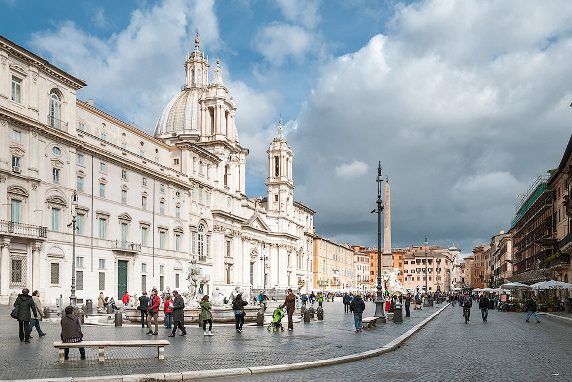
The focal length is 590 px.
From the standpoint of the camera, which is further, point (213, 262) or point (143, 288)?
point (213, 262)

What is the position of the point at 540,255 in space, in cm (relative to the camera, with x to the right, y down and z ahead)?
(2397, 611, 5580)

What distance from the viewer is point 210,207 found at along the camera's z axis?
2797 inches

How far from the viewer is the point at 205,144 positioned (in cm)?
7716

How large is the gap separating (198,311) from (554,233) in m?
38.0

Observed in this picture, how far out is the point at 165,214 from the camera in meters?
58.9

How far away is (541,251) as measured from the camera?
181ft

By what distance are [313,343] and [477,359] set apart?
4878 mm

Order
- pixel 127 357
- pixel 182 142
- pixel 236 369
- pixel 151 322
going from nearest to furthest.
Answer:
pixel 236 369 → pixel 127 357 → pixel 151 322 → pixel 182 142

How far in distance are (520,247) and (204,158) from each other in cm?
4352

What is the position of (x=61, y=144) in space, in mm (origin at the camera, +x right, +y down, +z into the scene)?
(-16681, -3475, 44027)

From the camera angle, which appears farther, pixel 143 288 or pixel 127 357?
pixel 143 288

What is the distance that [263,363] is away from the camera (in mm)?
12423

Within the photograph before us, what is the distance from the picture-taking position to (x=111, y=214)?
50.2 m

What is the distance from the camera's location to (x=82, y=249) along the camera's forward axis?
4578 cm

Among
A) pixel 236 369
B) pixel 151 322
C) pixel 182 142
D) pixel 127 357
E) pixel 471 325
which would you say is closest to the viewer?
pixel 236 369

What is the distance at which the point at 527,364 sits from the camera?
1288cm

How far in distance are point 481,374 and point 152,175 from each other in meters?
48.5

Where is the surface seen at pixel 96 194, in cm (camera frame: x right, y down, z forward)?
(-1548, 26, 4834)

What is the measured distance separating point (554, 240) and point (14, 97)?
4330 centimetres

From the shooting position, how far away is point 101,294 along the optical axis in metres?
39.6

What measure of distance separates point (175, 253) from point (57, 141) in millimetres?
20092

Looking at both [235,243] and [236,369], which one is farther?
[235,243]
